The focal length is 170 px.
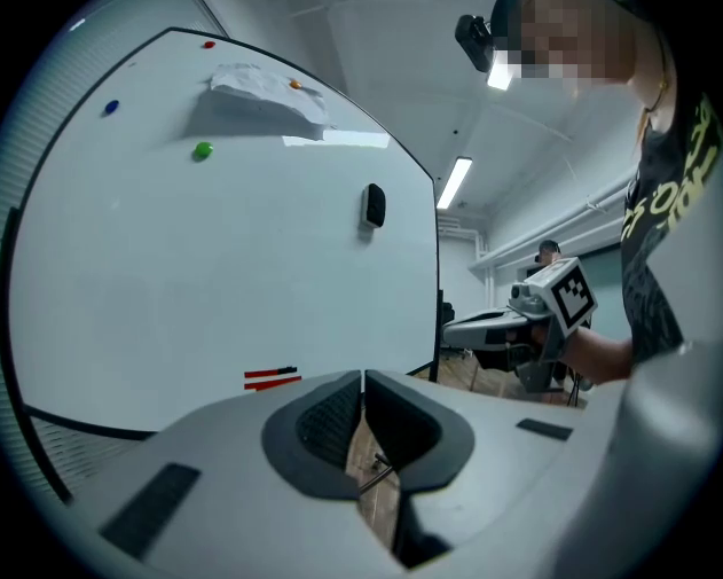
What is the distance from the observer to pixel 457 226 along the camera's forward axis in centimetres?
359.6

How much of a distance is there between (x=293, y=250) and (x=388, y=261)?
0.274 meters

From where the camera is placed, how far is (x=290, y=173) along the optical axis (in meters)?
0.293

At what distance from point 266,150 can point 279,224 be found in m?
0.159

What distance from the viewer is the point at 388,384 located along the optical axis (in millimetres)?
89

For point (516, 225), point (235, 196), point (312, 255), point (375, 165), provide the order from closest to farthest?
point (235, 196) → point (312, 255) → point (375, 165) → point (516, 225)

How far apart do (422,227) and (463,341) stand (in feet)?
1.866

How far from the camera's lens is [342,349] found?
36.4cm

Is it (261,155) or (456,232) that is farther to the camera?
(456,232)

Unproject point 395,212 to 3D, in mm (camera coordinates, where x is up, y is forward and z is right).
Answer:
(247, 523, 111)

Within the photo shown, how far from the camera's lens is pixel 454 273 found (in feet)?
12.060

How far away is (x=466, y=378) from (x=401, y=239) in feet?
8.356

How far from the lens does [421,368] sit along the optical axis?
597 mm

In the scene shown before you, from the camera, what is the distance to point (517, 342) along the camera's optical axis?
153mm

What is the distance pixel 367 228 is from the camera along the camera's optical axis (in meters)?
0.431

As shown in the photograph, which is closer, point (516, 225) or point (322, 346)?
point (322, 346)

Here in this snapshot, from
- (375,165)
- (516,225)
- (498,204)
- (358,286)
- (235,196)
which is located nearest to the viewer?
(235,196)

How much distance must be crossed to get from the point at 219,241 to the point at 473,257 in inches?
178.00

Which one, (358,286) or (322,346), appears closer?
(322,346)

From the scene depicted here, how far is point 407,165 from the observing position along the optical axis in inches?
23.93

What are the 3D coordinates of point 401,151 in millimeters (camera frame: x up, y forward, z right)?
(566, 589, 165)

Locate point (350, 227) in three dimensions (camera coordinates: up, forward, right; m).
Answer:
(0.146, 0.393, -0.027)

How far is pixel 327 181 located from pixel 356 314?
1.035ft
